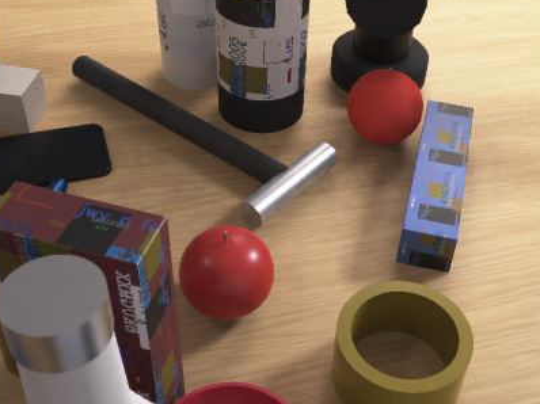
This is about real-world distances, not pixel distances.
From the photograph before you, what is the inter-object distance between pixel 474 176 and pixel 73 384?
0.560 m

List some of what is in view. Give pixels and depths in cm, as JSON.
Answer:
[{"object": "phone", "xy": [16, 162], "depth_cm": 70.9}, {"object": "hammer", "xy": [217, 144], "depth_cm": 71.3}]

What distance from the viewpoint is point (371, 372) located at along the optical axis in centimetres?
49.9

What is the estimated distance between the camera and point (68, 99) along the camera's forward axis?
31.29 inches

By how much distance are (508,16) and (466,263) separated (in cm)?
45.0

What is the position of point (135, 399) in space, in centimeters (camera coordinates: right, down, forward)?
(-4.7, 6.9, 27.1)

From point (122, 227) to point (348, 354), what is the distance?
18.5cm

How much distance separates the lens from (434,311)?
549 mm

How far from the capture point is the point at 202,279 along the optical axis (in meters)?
0.549

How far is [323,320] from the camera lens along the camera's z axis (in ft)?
1.938

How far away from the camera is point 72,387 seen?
22.7cm

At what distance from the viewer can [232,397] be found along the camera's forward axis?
513 mm

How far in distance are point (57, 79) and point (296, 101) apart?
0.259 m

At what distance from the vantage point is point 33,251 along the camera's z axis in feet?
1.359

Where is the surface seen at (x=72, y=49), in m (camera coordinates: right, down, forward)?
(-0.218, -0.170, 0.864)
